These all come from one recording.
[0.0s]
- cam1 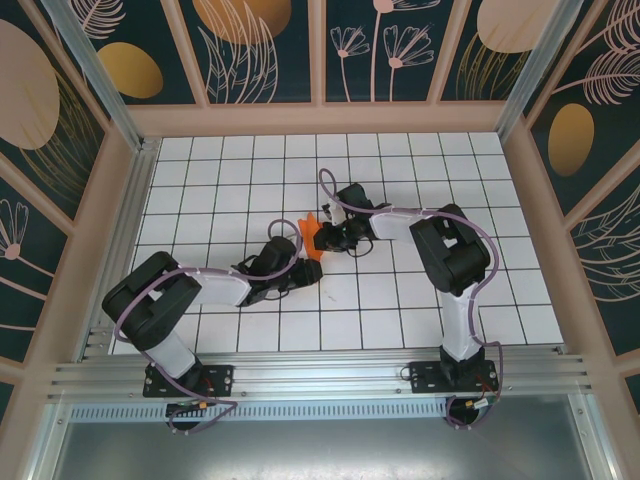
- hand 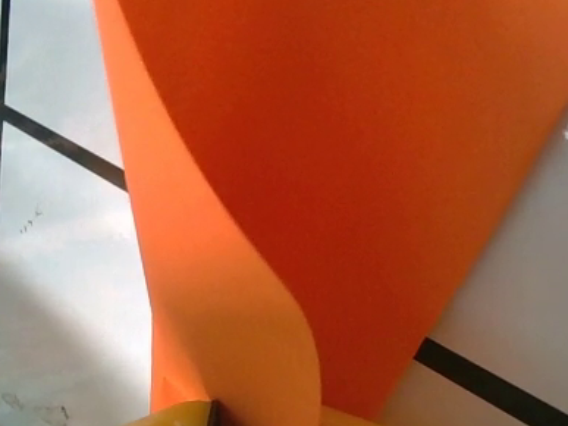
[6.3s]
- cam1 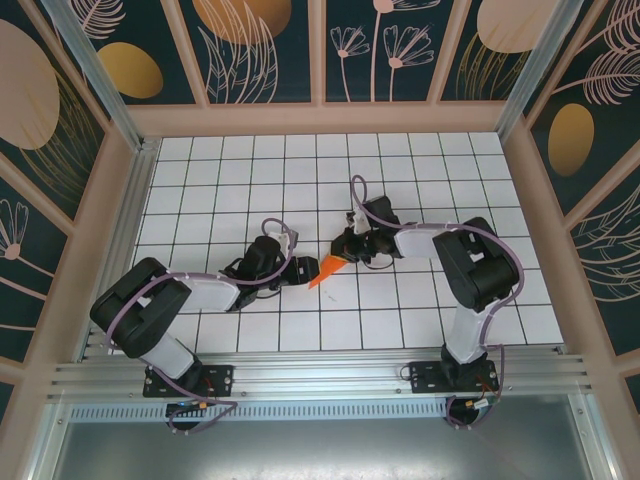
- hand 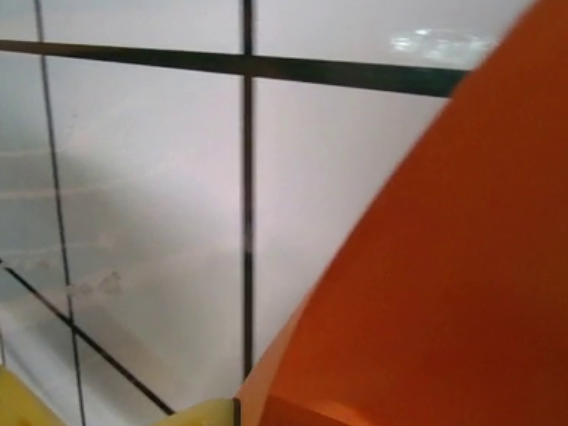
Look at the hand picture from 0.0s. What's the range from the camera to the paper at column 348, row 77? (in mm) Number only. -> 76
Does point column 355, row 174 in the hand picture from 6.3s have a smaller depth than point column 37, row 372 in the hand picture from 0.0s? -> Yes
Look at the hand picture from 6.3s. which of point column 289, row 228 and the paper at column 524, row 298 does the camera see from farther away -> point column 289, row 228
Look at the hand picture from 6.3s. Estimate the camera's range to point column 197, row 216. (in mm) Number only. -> 135
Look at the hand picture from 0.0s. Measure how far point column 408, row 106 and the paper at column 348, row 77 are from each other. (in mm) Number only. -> 9
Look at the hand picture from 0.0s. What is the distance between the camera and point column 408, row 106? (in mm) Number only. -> 73
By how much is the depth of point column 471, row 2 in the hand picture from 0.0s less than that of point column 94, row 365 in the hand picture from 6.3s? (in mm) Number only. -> 135
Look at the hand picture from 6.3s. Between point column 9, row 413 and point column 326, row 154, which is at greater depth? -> point column 9, row 413
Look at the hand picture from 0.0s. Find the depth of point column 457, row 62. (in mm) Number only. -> 69
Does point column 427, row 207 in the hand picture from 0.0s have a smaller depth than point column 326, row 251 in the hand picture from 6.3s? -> Yes
